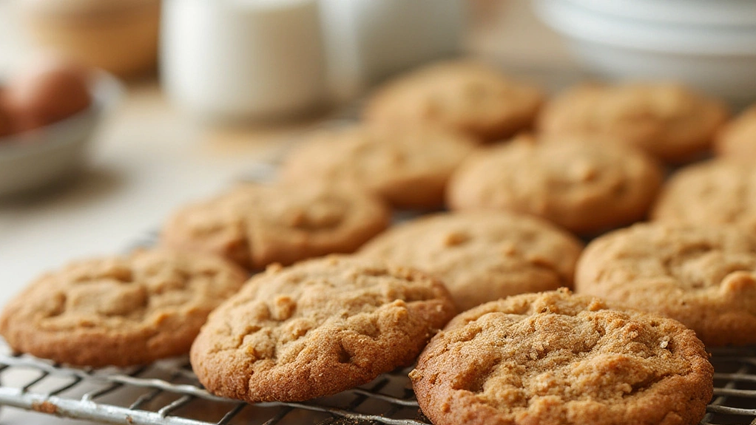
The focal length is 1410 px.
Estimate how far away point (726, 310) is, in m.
0.456
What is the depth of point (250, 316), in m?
0.455
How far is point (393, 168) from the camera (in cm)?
59.6
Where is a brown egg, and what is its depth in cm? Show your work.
Location: (46, 93)
Endpoints: (4, 104), (86, 81)
Size in the image = sqrt((86 - 4)**2 + (104 - 81)**2) = 85 px
Physical size ~ 4.0 cm
Distance from the camera = focal length * physical size / size in the image = 1410 * 4.0 / 85 = 66.4 cm
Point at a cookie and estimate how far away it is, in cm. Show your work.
Location: (564, 380)
Endpoints: (410, 374), (711, 383)
Size in the image = sqrt((711 - 410)**2 + (383 - 374)**2) = 301 px
Physical size ~ 8.8 cm
Distance from the camera = focal length * physical size / size in the image = 1410 * 8.8 / 301 = 41.2 cm
